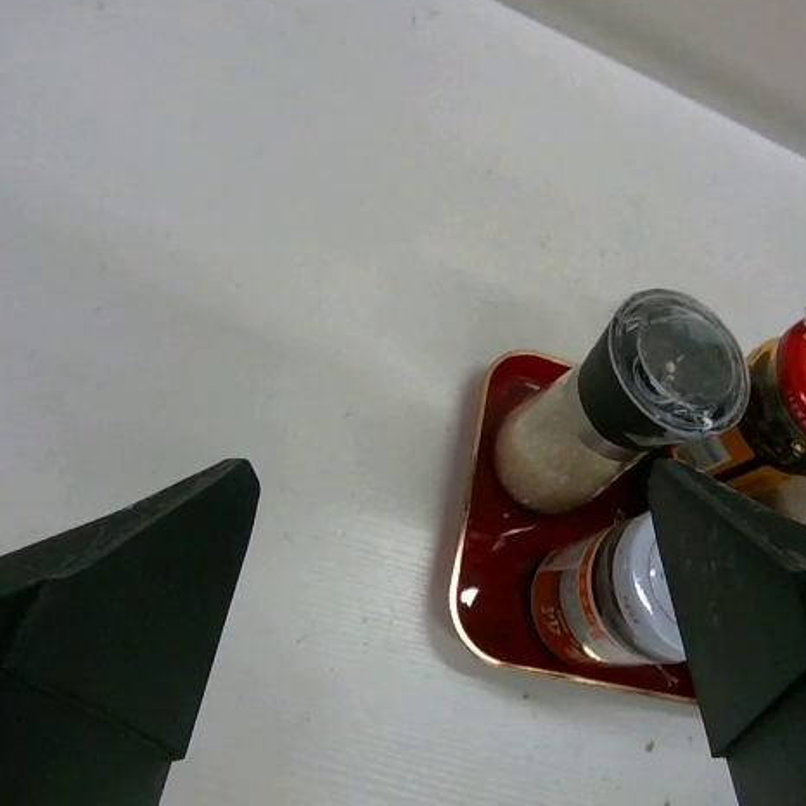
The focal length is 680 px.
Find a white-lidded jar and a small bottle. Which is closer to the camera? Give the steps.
White-lidded jar: pixel (601, 602), depth ~ 27.5 cm
Small bottle: pixel (663, 381), depth ~ 25.0 cm
Comparison: 25.0 < 27.5
Closer: small bottle
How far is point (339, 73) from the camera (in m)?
0.437
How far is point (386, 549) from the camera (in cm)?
32.8
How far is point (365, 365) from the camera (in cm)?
36.1
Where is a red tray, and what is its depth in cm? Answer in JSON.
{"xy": [505, 542], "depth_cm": 34.7}
